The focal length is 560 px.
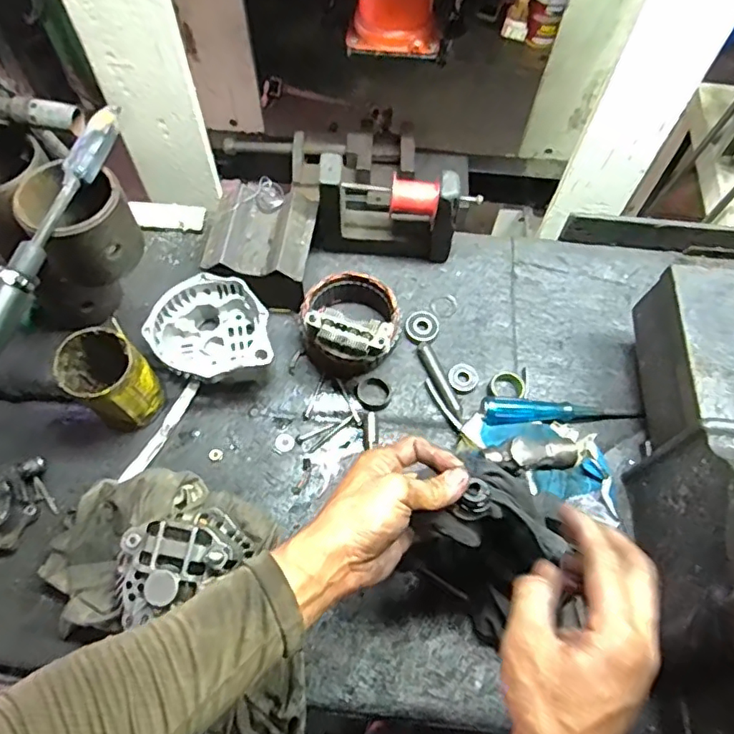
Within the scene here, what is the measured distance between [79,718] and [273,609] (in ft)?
0.38

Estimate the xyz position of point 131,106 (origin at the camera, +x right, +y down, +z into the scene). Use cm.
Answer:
(-32.7, -36.0, 77.6)

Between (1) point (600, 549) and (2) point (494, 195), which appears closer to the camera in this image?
(1) point (600, 549)

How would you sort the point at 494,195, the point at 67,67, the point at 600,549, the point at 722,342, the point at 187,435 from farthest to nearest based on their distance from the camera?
the point at 67,67
the point at 494,195
the point at 187,435
the point at 722,342
the point at 600,549

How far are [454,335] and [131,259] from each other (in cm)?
38.2

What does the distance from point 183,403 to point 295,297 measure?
0.589 feet

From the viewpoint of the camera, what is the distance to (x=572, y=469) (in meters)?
0.61

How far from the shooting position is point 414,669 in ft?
1.76

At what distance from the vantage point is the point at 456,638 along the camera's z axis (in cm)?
55.0

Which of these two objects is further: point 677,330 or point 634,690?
point 677,330

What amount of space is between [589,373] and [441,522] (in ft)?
1.19

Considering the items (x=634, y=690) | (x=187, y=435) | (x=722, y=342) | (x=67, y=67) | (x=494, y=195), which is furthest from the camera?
(x=67, y=67)

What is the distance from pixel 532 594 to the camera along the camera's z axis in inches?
13.23

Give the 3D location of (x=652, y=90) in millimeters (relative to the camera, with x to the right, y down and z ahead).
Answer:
(357, -346, 702)

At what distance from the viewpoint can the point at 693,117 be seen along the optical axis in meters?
1.08

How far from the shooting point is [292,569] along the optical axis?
374 millimetres

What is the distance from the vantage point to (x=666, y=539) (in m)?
0.50

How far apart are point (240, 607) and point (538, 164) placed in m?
1.09

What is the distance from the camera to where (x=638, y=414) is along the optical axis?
650 mm

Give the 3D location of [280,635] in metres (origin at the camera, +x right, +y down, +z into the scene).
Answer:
(-0.055, 0.173, 0.360)

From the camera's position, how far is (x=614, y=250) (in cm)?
77.8

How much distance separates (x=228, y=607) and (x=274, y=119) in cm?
129.2

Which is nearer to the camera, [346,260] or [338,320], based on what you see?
[338,320]
